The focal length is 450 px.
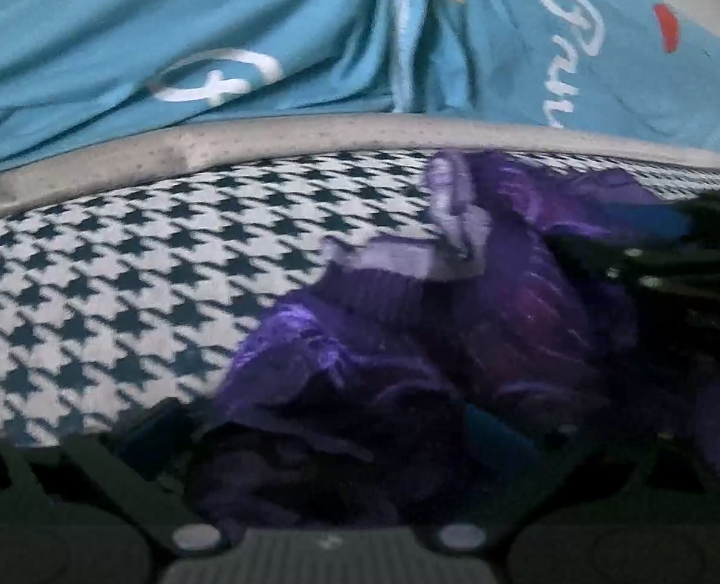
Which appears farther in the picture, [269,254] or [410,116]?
[410,116]

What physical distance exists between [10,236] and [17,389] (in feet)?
0.320

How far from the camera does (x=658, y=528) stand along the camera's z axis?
0.051 m

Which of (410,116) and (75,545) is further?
(410,116)

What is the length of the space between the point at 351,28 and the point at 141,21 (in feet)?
0.417

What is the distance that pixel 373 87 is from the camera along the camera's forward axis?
10.75 inches

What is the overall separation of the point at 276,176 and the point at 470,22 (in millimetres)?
181

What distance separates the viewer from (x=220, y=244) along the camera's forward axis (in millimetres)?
201

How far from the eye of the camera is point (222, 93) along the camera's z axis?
23.9cm

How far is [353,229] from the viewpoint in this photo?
0.221 m

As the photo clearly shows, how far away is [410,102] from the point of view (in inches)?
11.17

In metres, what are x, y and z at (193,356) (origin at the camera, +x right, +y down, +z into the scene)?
(-0.064, 0.025, 0.163)

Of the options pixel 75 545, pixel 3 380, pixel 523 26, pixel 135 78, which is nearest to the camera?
pixel 75 545

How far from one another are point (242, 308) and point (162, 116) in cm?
14.0

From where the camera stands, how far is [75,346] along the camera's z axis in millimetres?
154

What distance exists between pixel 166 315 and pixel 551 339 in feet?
0.502

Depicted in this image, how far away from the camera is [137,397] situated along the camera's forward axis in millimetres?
148

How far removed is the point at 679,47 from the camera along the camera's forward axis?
357 mm

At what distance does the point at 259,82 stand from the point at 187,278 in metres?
0.133

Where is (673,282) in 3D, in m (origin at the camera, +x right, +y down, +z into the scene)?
(0.123, -0.004, 0.145)

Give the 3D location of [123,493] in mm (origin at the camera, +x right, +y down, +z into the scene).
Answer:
(-41, 35, 65)

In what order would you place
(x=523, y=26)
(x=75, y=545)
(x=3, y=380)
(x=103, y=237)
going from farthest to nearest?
(x=523, y=26), (x=103, y=237), (x=3, y=380), (x=75, y=545)

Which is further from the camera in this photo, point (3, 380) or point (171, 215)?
point (171, 215)
